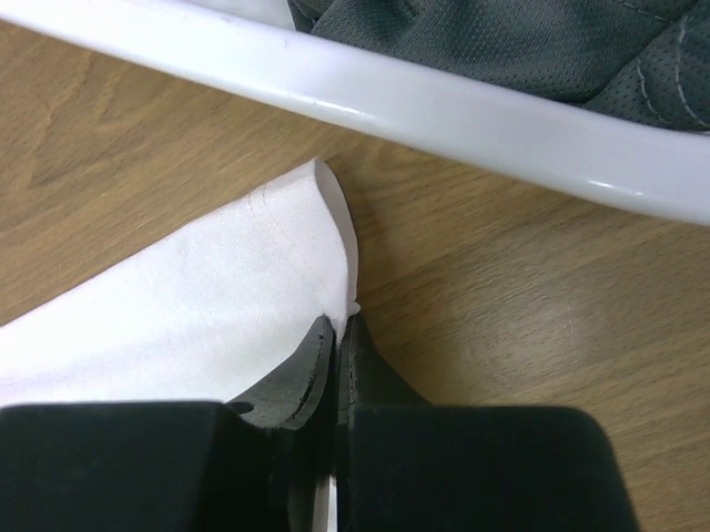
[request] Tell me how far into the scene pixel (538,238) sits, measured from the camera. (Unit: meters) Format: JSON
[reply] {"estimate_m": 0.138}
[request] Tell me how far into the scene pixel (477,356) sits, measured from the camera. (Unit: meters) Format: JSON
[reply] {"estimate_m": 0.147}
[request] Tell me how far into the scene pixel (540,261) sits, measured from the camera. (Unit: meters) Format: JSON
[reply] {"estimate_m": 0.139}
